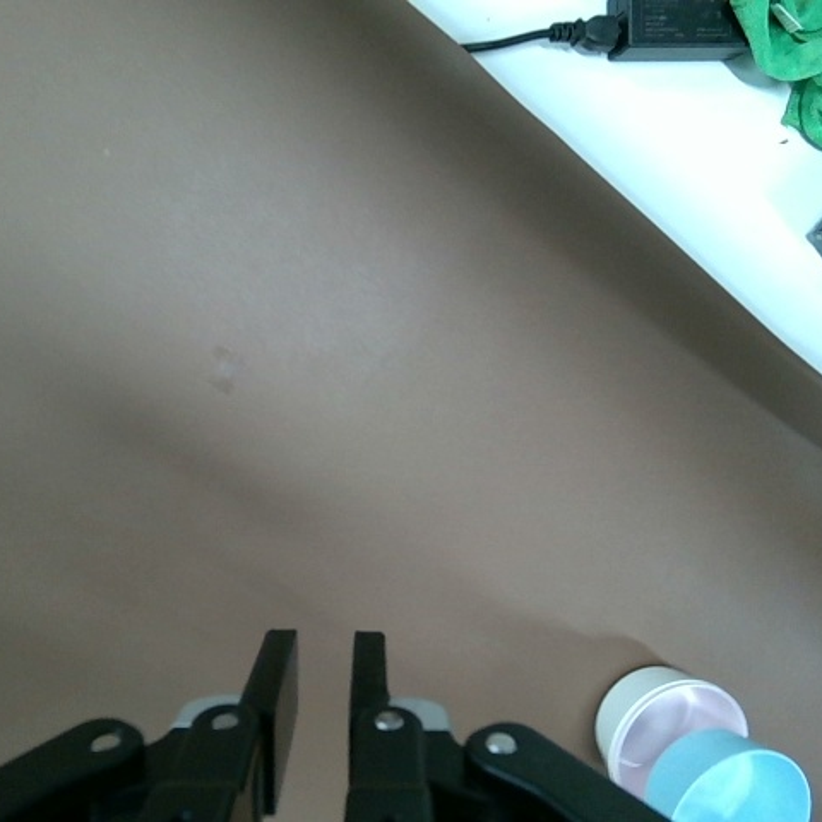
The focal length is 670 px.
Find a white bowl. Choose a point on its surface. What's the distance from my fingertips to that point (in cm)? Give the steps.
Where the fingertips would meet: pixel (325, 669), depth ≈ 16.4 cm
White bowl: pixel (656, 706), depth ≈ 52.8 cm
Ahead = object depth - fingertip depth = 52.8 - 16.4 = 36.4 cm
Right of the fingertips ≈ 24.3 cm
Down from the fingertips ≈ 16.9 cm
Distance = sqrt(ahead^2 + right^2 + down^2) = sqrt(36.4^2 + 24.3^2 + 16.9^2) = 46.9 cm
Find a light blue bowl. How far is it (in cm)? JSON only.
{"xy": [713, 778], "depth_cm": 48.7}
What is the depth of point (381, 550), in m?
0.516
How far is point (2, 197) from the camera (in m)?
0.430
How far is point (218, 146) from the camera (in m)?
0.446
